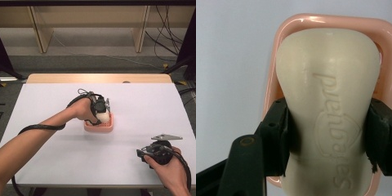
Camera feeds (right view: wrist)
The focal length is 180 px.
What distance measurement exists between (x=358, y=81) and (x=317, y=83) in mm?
17

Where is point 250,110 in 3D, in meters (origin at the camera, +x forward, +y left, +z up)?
(0.172, 0.040, -0.012)

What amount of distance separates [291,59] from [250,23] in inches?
4.51

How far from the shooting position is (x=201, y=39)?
7.41 inches

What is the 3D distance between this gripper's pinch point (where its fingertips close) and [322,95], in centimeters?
3.9

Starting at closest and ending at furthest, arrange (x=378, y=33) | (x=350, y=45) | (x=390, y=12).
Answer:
(x=350, y=45) → (x=378, y=33) → (x=390, y=12)

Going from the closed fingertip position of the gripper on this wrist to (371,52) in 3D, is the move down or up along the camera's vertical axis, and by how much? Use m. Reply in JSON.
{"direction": "up", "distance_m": 0.027}

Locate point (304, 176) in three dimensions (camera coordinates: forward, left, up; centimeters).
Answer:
(8.4, -0.5, -3.8)

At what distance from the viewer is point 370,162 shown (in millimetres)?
82

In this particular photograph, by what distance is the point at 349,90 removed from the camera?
7.3 cm

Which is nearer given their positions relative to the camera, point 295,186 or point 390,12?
point 295,186

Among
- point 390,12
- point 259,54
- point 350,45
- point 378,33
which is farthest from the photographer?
point 259,54

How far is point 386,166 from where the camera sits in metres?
0.069

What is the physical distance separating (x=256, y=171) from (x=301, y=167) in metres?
0.035

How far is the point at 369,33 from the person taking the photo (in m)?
0.109

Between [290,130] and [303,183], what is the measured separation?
0.086 ft

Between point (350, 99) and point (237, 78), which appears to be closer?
point (350, 99)

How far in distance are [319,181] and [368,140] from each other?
1.19 inches

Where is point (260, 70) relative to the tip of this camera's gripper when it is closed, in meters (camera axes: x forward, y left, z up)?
(0.056, 0.052, 0.033)

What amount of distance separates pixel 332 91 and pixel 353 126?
0.062 feet

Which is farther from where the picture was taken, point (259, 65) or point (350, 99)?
point (259, 65)

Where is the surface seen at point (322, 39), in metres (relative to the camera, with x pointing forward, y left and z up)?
(0.075, -0.012, 0.025)

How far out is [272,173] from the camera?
0.076m

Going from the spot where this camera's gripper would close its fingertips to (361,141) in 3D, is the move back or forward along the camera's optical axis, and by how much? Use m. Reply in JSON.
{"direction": "back", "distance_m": 0.031}

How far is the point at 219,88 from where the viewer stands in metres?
0.183

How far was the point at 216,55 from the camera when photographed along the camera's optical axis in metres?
0.183

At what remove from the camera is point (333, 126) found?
0.077 metres
